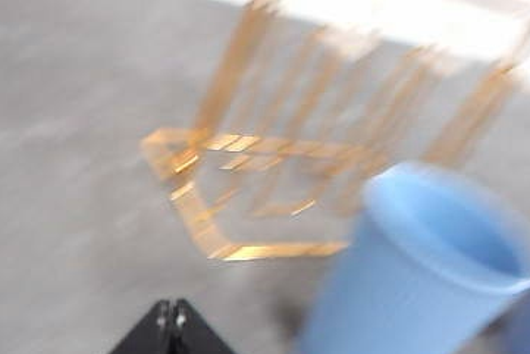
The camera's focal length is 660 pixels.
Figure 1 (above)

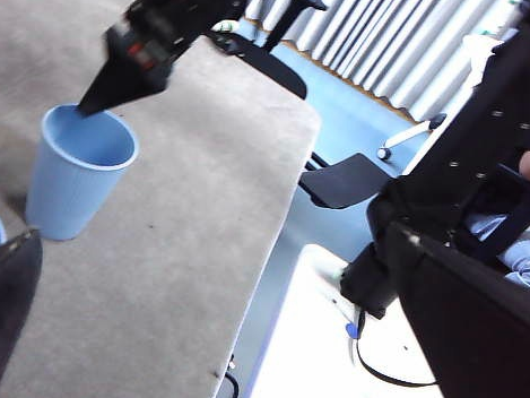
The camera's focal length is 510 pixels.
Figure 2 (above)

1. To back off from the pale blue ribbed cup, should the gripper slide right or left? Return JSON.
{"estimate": "right"}
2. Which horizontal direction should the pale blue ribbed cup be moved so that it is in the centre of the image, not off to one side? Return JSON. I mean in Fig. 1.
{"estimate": "left"}
